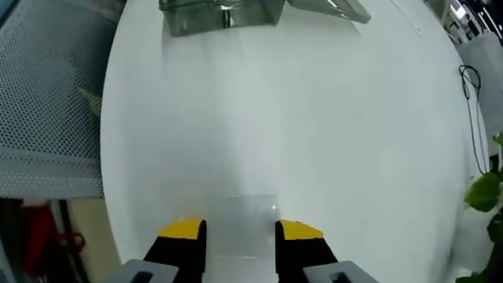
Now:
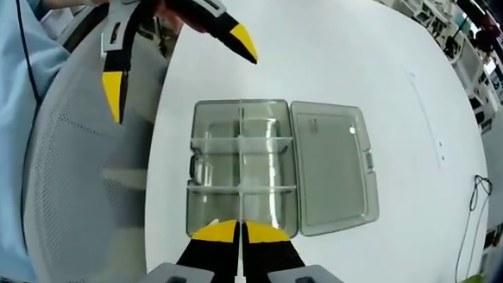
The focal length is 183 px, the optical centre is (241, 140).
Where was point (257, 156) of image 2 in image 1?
out of view
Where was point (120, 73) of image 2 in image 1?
moved
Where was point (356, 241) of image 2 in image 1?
[363, 50]
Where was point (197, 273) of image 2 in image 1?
on the gripper
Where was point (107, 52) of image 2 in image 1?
moved
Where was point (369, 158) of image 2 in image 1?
out of view
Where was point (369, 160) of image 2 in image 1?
out of view
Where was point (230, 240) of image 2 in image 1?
on the gripper
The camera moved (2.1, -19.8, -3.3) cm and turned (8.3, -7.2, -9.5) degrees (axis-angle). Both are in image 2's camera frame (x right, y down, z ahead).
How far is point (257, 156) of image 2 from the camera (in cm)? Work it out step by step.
Match in image 1: out of view, so can't triangulate
Depth by eye ≈ 24.0 cm
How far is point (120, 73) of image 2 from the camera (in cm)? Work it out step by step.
Match in image 1: it moved, so can't triangulate
Depth by eye ≈ 12.8 cm
